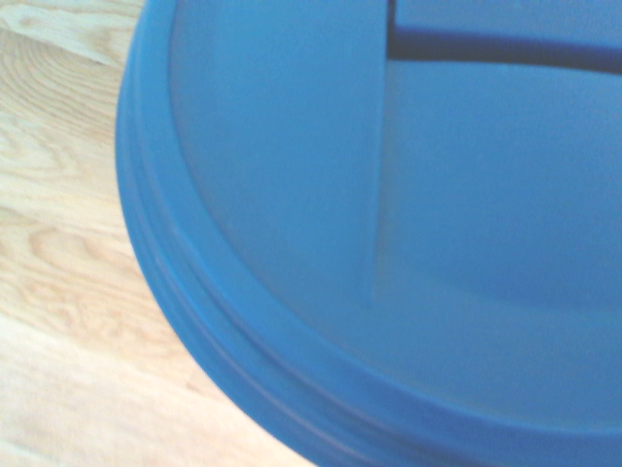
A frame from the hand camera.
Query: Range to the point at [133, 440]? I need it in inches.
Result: 10.6 in
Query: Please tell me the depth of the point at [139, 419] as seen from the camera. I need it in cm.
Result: 27.3 cm
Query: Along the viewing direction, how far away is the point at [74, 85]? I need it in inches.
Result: 13.5 in
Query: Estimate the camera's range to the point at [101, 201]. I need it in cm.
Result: 31.5 cm
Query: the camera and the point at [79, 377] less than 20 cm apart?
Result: No
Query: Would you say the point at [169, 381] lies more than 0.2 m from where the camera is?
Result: Yes
